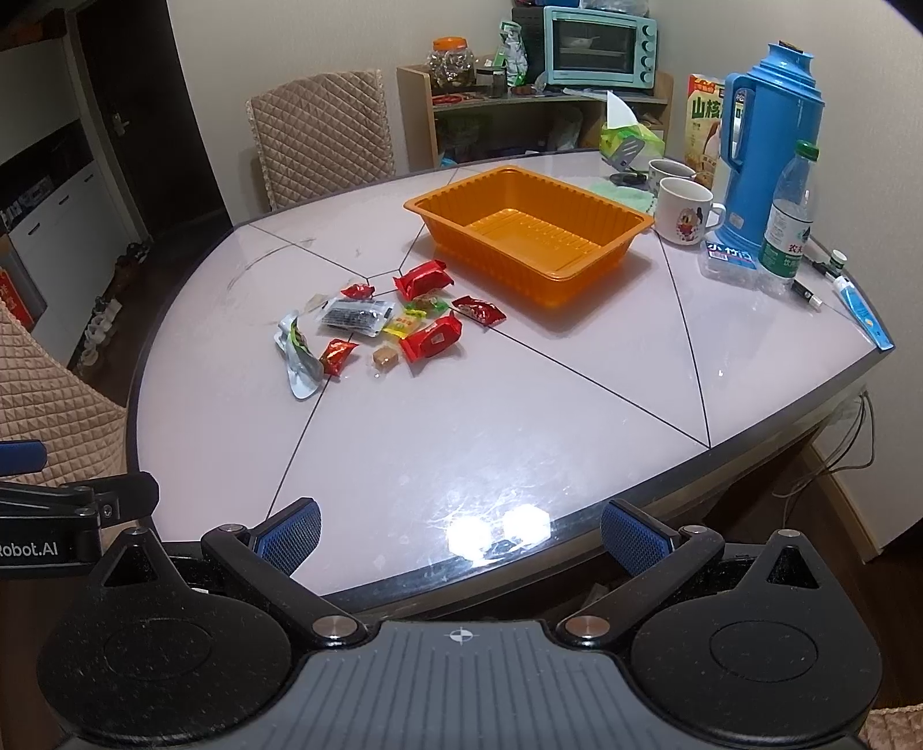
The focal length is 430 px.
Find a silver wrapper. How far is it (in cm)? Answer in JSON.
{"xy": [299, 358], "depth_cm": 43.0}
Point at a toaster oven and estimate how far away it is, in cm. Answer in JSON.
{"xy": [600, 42], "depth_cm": 104.5}
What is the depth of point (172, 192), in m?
2.300
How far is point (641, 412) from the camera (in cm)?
38.1
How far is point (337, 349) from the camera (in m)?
0.436
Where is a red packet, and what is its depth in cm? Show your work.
Position in the image: (431, 338)
Endpoints: (403, 355), (461, 324)
Span in the image = sqrt((461 - 403)^2 + (355 - 324)^2) = 66 px
Physical span: about 6.7 cm
Distance from the camera = focal length * physical span / span in the image = 430 * 6.7 / 66 = 43.7 cm
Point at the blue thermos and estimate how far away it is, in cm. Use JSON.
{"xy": [761, 150], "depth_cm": 42.3}
